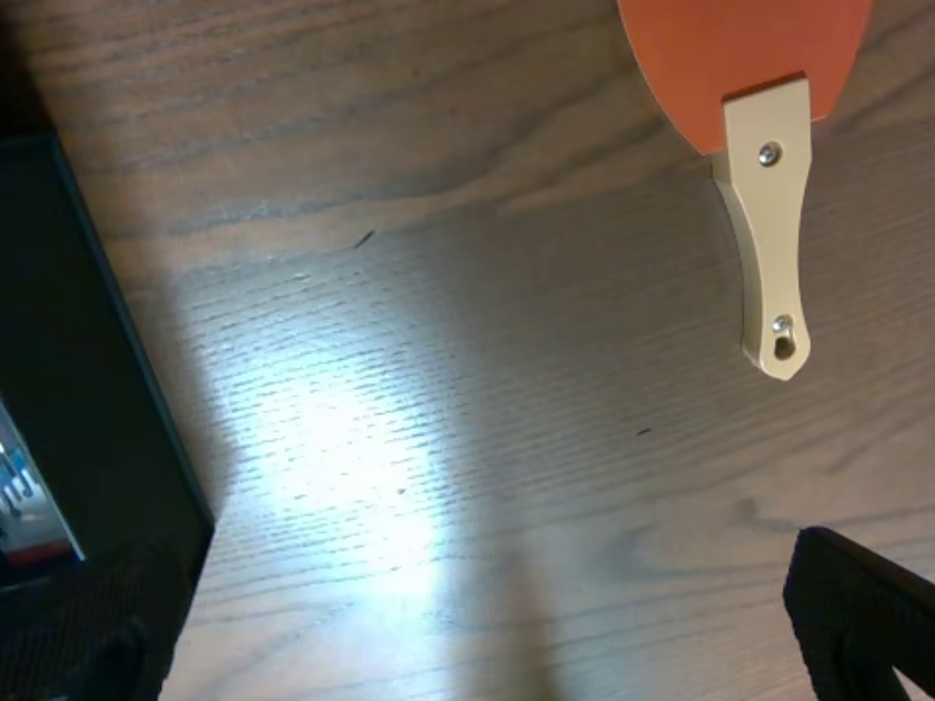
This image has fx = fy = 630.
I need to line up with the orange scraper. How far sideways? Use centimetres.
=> 9.5 cm to the right
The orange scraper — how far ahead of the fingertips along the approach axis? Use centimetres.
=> approximately 18.2 cm
